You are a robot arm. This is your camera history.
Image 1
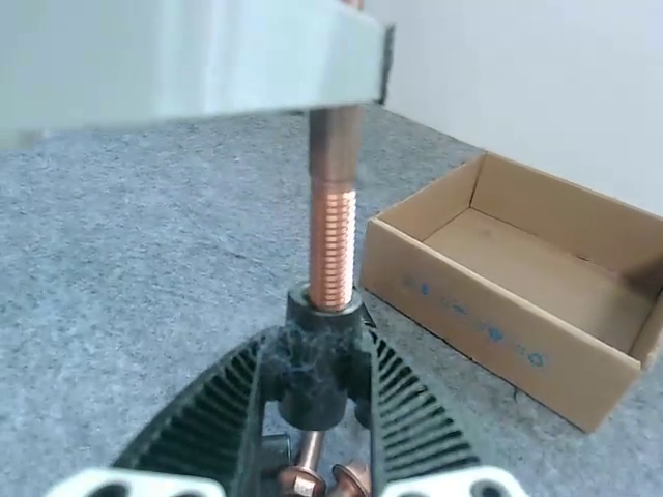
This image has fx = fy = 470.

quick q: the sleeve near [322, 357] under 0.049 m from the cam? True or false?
false
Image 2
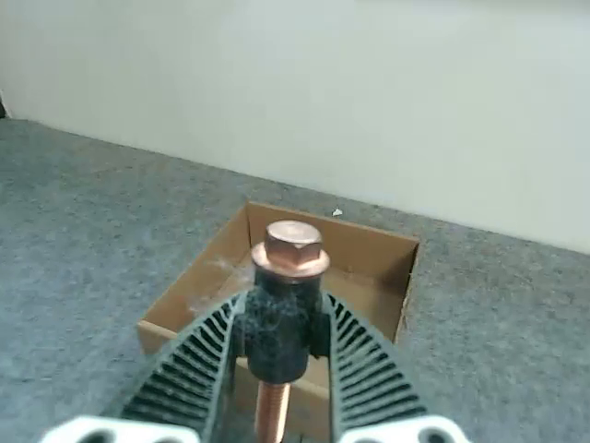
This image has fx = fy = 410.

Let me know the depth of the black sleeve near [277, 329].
0.108 m from the camera.
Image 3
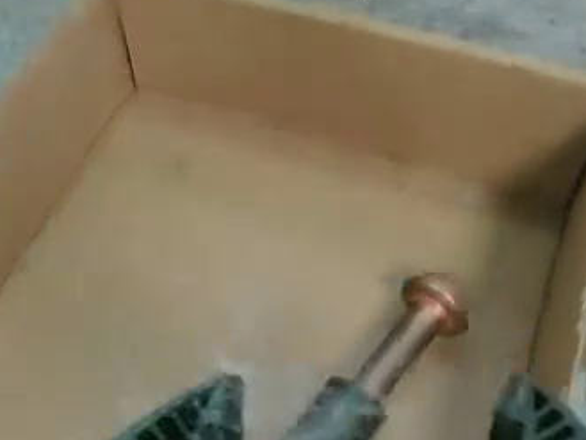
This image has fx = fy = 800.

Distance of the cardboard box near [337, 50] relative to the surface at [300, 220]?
Looks like 0.052 m.
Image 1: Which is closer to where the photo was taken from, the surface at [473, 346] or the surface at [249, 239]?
The surface at [473, 346], it seems.
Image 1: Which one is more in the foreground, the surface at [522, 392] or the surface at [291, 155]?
The nearer one is the surface at [522, 392].
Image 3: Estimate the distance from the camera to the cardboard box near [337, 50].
0.235 m from the camera.
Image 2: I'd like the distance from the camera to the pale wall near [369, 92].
Depth: 0.394 m.
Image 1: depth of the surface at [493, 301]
I'd estimate 0.231 m.
